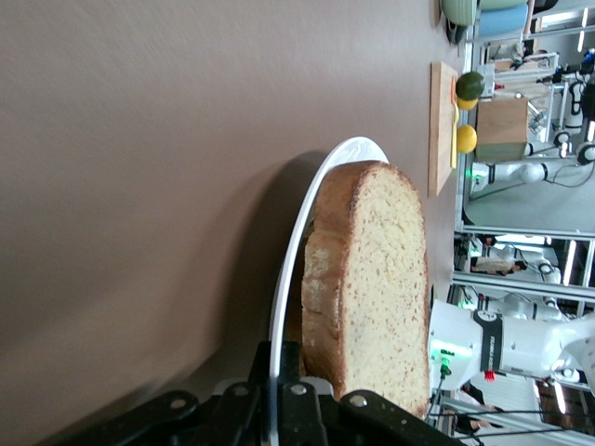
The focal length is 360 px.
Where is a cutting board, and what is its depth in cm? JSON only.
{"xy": [442, 73], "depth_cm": 63.8}
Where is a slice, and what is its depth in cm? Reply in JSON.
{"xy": [364, 283], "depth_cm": 15.3}
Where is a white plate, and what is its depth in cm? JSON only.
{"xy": [356, 149], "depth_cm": 20.0}
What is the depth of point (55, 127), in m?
0.09
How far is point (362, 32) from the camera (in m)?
0.28
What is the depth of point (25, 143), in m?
0.08
